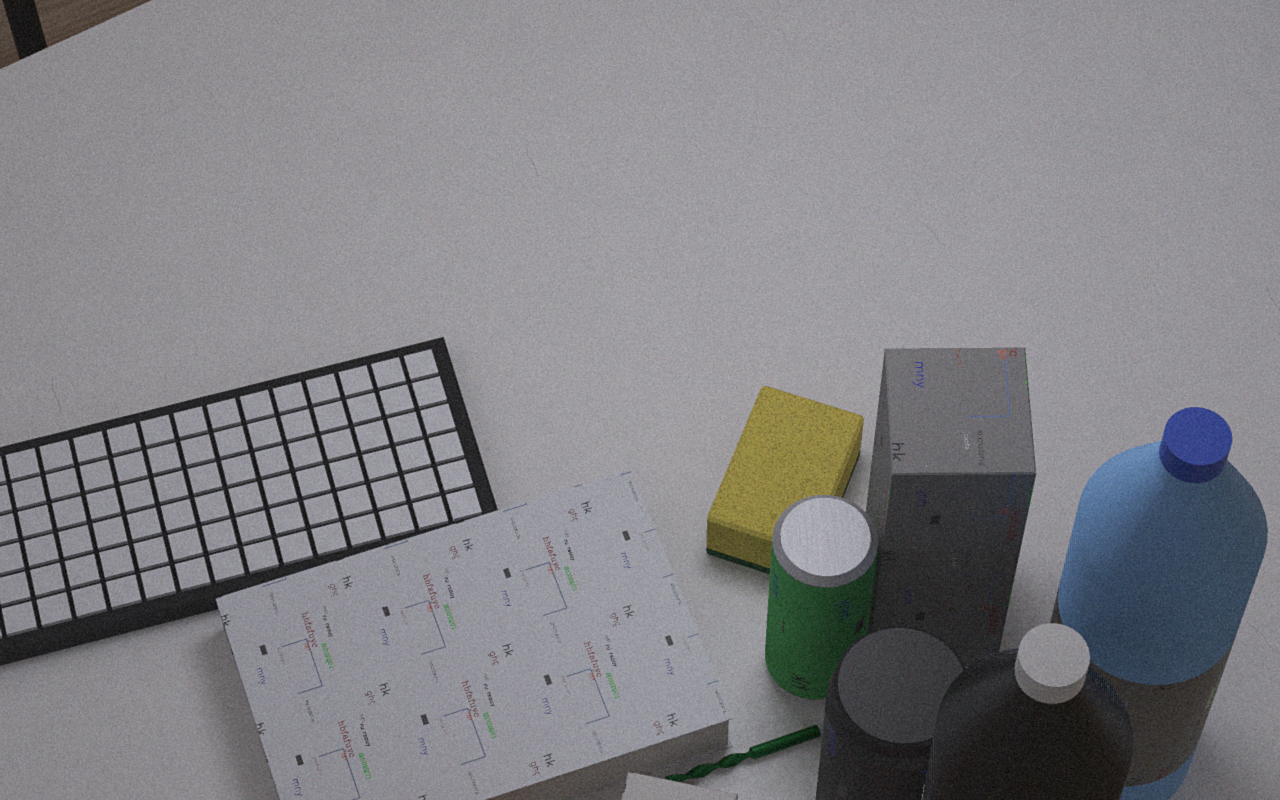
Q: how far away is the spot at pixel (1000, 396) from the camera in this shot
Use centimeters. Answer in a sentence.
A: The spot at pixel (1000, 396) is at a depth of 145 cm.
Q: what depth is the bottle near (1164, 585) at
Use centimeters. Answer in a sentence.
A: The range from the camera to the bottle near (1164, 585) is 135 cm.
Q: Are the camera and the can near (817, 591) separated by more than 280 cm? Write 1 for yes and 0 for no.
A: 0
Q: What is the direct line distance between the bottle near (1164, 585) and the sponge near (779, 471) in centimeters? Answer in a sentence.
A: The bottle near (1164, 585) and the sponge near (779, 471) sit about 32 cm from each other.
